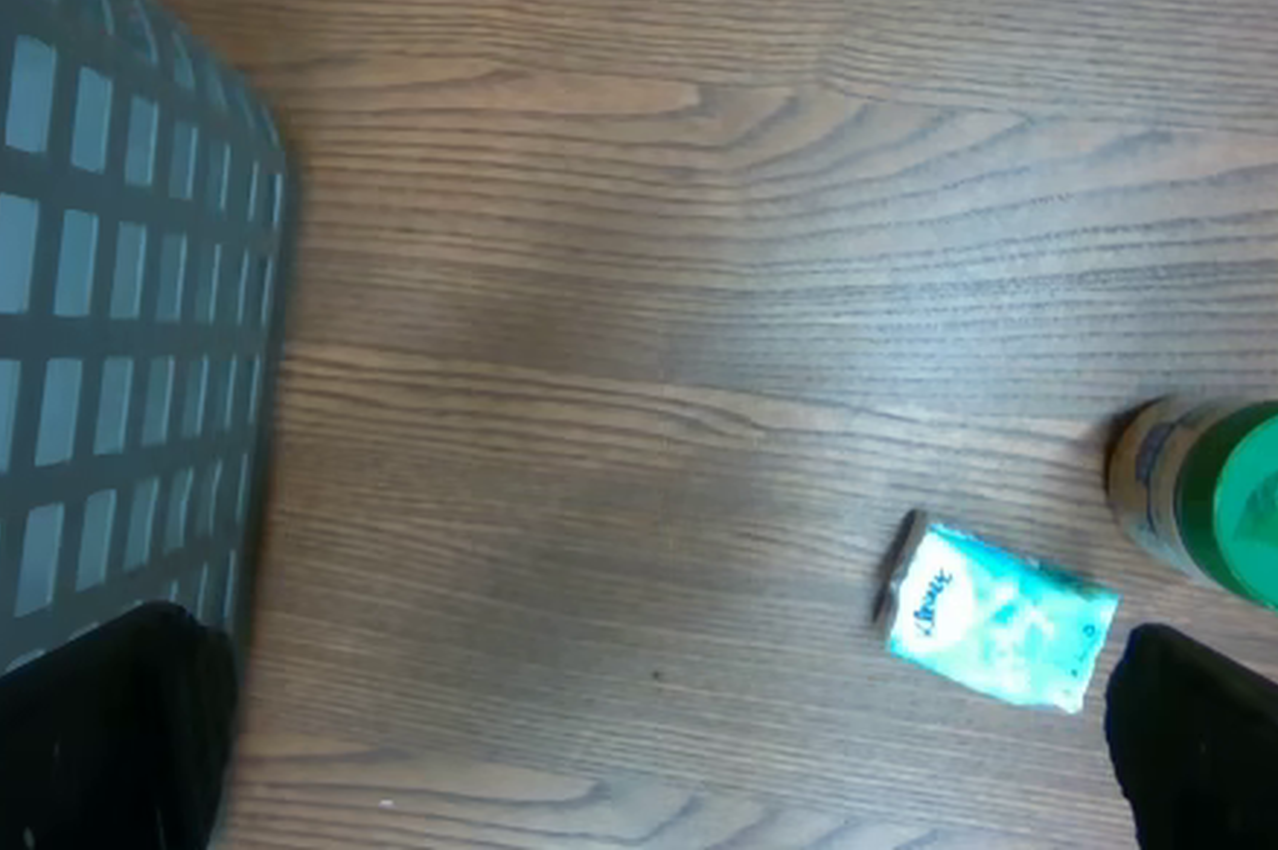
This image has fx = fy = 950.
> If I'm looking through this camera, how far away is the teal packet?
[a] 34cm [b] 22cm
[a] 34cm
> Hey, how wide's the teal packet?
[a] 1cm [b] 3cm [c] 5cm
[c] 5cm
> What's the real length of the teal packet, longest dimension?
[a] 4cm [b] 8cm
[b] 8cm
